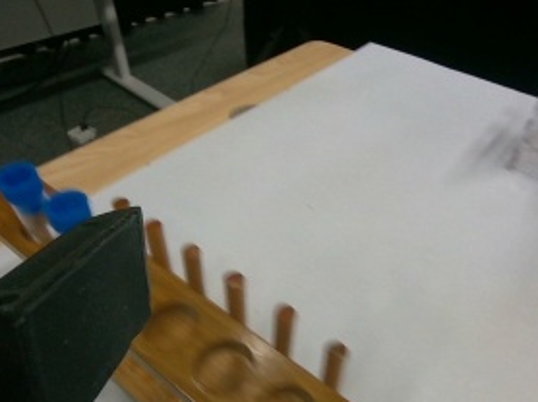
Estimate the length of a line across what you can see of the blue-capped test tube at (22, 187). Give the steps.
Real span ≈ 3.0 cm
Edge pixels: (7, 165), (47, 224)
Span in the image = √((47 − 7)² + (224 − 165)²) = 71 px
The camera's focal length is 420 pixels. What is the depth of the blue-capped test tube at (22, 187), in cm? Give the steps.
Depth = focal length × real span / span in the image = 420 × 3.0 / 71 = 17.7 cm
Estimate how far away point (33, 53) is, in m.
1.83
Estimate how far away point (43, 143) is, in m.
1.40
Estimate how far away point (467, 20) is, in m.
1.05
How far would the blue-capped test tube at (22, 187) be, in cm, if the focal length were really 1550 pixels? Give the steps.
Depth = focal length × real span / span in the image = 1550 × 3.0 / 71 = 65.5 cm
